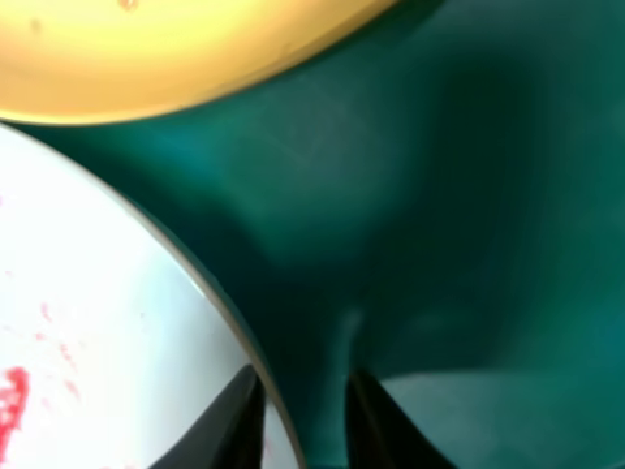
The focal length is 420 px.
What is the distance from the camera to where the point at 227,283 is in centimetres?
10.4

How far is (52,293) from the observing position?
112mm

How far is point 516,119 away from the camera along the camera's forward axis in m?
0.08

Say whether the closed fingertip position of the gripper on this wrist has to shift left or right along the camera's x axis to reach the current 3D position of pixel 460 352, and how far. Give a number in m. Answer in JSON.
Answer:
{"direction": "right", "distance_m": 0.035}

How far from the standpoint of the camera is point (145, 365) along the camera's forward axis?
0.369 ft

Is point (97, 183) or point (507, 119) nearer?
point (507, 119)

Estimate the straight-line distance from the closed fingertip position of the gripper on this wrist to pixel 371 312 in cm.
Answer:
2.3

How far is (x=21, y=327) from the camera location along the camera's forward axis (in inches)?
4.59

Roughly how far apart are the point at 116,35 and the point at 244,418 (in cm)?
7.8

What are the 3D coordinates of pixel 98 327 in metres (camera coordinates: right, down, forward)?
(-0.058, 0.025, 0.113)

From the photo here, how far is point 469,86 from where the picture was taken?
77 millimetres

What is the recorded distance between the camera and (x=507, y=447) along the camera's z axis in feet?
0.33

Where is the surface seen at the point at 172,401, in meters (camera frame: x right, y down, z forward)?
(-0.038, 0.045, 0.114)

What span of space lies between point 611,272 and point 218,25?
90 mm

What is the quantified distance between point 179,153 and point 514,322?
0.266 feet

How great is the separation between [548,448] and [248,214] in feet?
0.29

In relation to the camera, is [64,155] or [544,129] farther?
[64,155]

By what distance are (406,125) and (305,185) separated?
0.94 inches

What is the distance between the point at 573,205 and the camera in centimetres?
8.0

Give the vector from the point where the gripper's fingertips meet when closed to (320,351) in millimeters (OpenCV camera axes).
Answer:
(4, -7, 7)

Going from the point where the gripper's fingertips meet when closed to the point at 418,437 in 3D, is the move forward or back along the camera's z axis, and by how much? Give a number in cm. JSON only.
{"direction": "back", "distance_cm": 3.2}

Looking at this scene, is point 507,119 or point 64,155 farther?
point 64,155

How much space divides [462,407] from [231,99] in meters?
0.09

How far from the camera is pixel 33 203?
10.6cm

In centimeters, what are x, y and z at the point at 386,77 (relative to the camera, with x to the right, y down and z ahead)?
(1.4, -2.9, 7.9)
